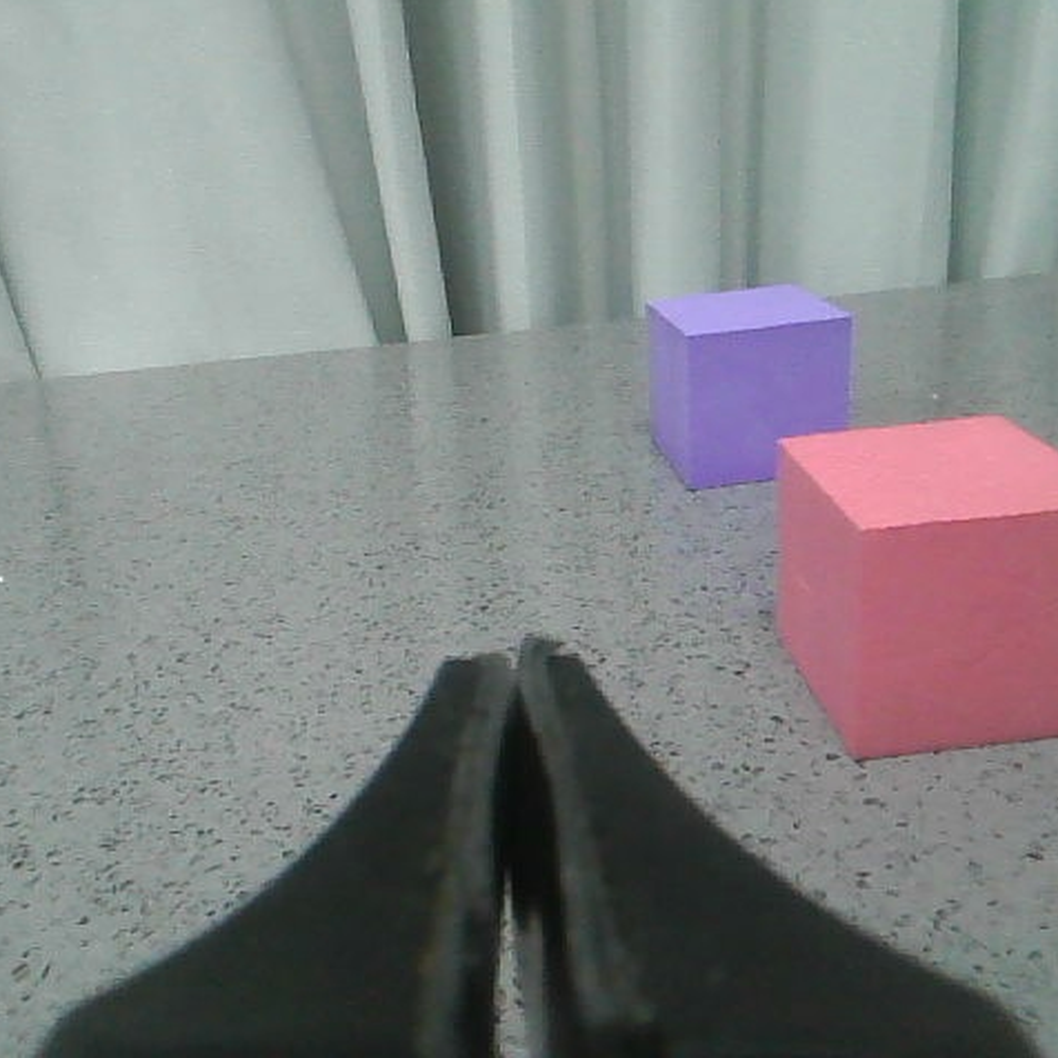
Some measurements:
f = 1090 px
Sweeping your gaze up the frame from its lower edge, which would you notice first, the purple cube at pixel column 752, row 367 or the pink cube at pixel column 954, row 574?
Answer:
the pink cube
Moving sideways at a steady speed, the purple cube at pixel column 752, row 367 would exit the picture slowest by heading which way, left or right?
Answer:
left
